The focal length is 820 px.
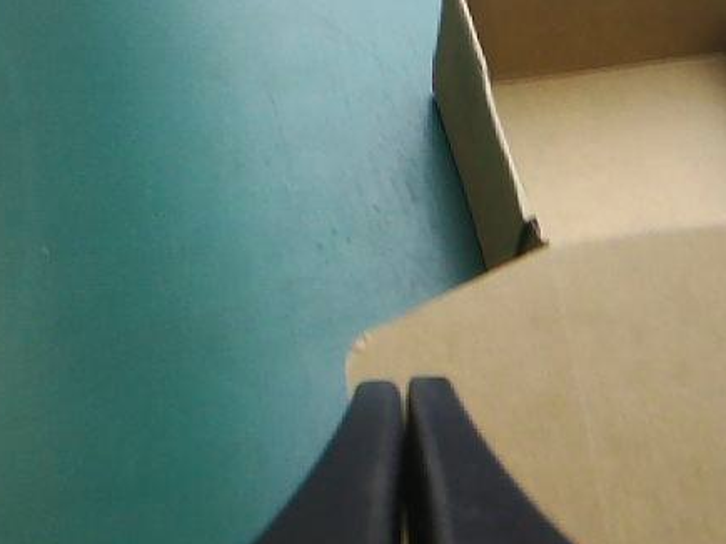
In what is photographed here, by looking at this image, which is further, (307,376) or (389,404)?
(307,376)

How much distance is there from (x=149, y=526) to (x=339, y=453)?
325 millimetres

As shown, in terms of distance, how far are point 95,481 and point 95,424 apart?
28 mm

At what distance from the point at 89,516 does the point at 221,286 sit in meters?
0.127

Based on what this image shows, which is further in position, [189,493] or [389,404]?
[189,493]

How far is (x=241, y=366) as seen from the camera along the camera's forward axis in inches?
16.82

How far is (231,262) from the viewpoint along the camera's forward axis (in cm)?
45.6

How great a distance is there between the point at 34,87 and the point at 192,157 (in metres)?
0.115

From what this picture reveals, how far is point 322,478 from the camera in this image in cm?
9.0

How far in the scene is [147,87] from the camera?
51.4 centimetres

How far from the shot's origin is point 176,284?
45.0cm

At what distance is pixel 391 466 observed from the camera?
3.64 inches

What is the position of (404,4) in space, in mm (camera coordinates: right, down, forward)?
(28, -181, 548)

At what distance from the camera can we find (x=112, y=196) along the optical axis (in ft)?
1.562

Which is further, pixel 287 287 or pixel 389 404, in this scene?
pixel 287 287

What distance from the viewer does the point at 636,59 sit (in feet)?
1.670

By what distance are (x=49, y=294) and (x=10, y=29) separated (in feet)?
0.660

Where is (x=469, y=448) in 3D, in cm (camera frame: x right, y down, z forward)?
(1.2, 2.0, 9.6)

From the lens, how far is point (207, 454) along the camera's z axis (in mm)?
406

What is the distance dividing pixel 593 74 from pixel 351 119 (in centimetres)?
15.8

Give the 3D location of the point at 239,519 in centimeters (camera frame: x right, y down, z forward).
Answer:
(-5.6, 11.3, 39.1)
